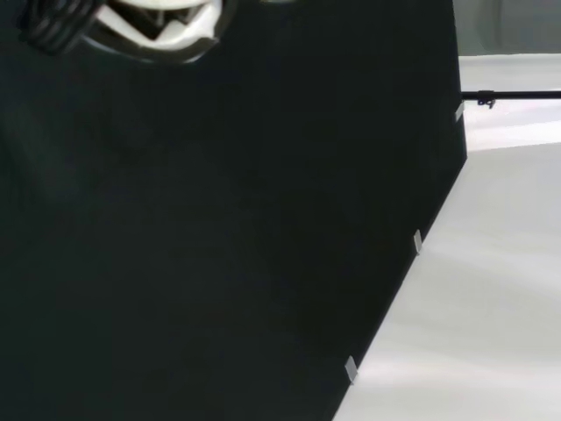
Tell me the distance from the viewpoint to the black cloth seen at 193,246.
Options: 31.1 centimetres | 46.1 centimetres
46.1 centimetres
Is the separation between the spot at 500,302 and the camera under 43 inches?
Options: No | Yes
Yes
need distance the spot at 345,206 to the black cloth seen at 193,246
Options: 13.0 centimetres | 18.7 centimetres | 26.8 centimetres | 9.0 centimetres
26.8 centimetres
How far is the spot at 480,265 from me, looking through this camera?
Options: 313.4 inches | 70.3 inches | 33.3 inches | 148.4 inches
33.3 inches
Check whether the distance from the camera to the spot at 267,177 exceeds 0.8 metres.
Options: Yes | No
No
